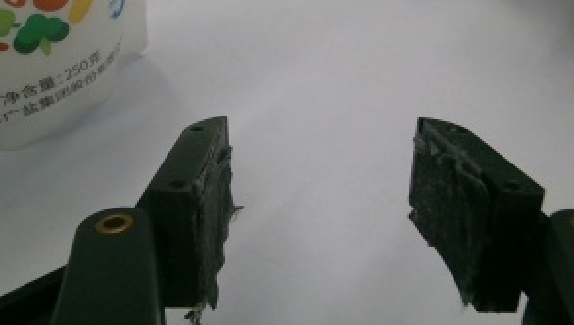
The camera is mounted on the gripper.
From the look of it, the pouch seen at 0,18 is 114 millimeters from the camera.
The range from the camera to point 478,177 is 81 millimeters.
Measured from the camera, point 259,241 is 164 millimeters away.
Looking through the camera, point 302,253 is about 166 millimeters away.
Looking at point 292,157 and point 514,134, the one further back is point 514,134.
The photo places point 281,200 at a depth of 174 millimeters.
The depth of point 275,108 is 195 millimeters.
